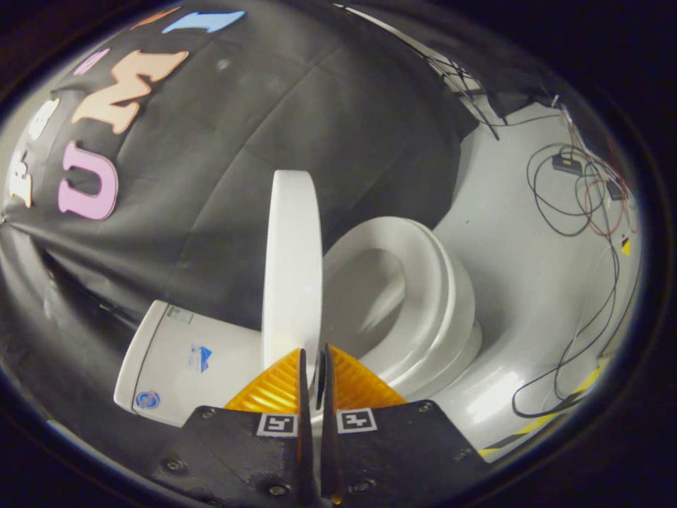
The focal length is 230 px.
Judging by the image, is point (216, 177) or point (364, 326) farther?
point (216, 177)

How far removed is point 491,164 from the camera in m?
0.60

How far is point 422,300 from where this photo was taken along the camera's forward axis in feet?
0.81

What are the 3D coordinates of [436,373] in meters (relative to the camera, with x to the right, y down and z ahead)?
(0.134, 0.175, 0.245)

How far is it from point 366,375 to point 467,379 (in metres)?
0.45

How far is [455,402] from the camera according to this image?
34.6cm

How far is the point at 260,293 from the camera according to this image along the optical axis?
31.63 inches

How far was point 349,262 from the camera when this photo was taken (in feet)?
1.41

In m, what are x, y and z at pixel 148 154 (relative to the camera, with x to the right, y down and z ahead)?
(-0.544, -0.352, 0.447)

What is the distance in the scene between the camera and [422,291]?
254 mm

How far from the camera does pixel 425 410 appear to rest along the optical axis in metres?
0.06

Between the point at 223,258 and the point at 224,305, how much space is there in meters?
0.25

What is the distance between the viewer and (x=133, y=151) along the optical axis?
16.48 inches

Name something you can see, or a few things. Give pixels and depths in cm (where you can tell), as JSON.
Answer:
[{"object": "glossy floor", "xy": [487, 402]}, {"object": "seat ring", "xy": [417, 297]}, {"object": "dark cloth wall", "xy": [290, 127], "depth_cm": 51.8}, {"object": "cables", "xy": [586, 204]}, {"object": "raised lid", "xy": [291, 268]}]

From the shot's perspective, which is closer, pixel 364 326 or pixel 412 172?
pixel 364 326

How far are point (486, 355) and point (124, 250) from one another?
3.728ft

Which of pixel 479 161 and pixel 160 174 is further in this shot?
pixel 479 161

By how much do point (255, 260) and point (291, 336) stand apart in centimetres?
64.3
